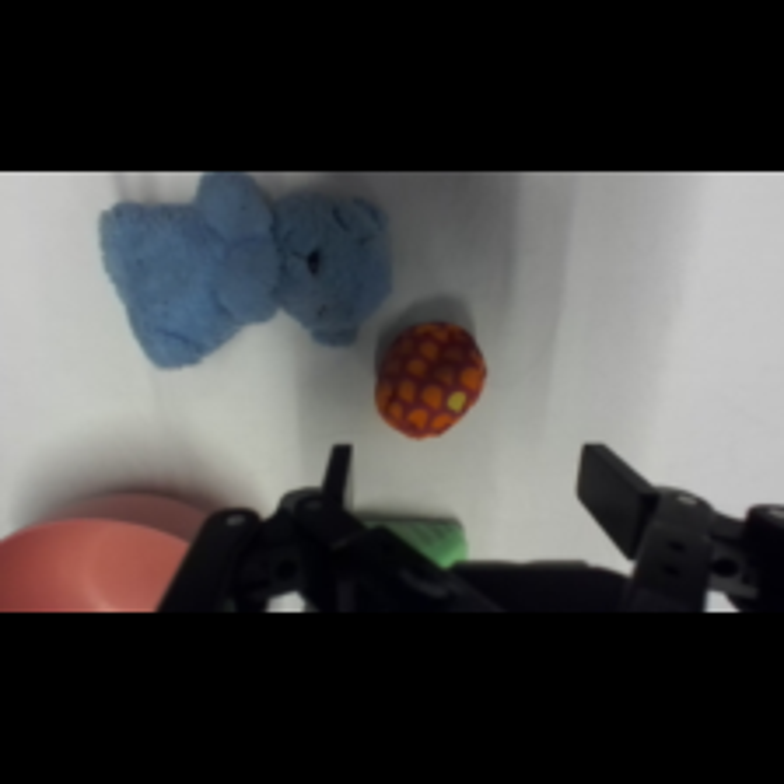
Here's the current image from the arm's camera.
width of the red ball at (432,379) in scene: 55 millimeters
